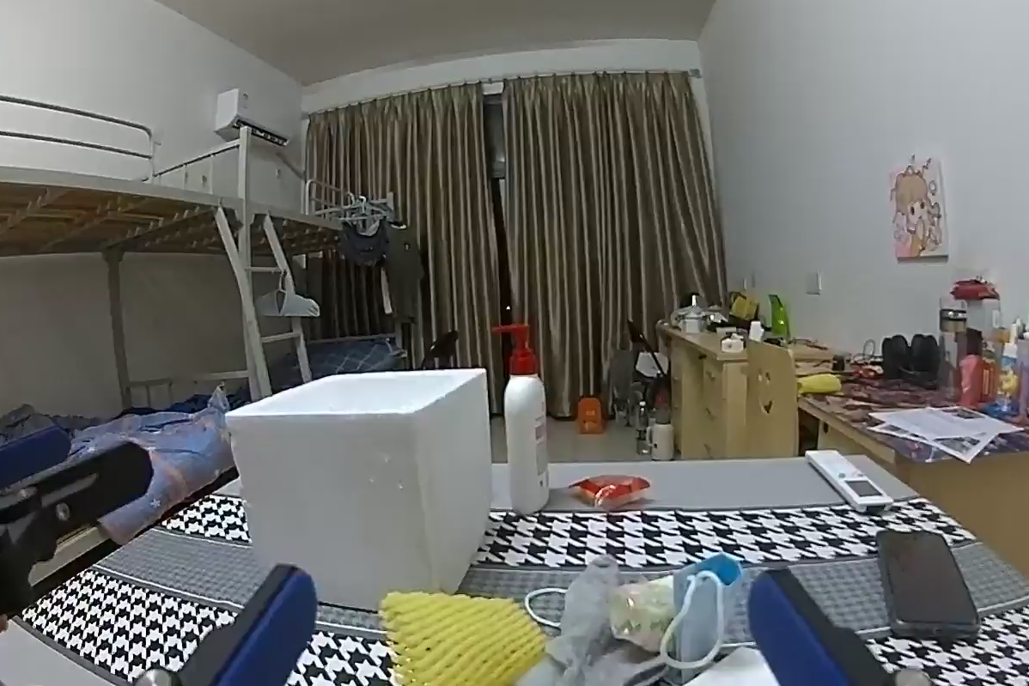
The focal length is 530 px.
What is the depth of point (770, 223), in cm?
261.8
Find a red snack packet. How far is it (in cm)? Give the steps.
Position in the image: (608, 491)
Endpoints: (573, 492), (645, 492)
Span in pixels = 645 - 573 = 72 px
Physical span ≈ 8.2 cm
Depth = focal length * physical span / span in pixels = 530 * 8.2 / 72 = 60.4 cm
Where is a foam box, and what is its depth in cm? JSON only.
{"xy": [365, 476], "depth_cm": 35.1}
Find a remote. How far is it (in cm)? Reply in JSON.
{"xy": [852, 483], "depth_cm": 52.3}
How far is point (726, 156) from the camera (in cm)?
327.2
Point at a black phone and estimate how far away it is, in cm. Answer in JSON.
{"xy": [928, 599], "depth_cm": 29.7}
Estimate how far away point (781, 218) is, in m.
2.439
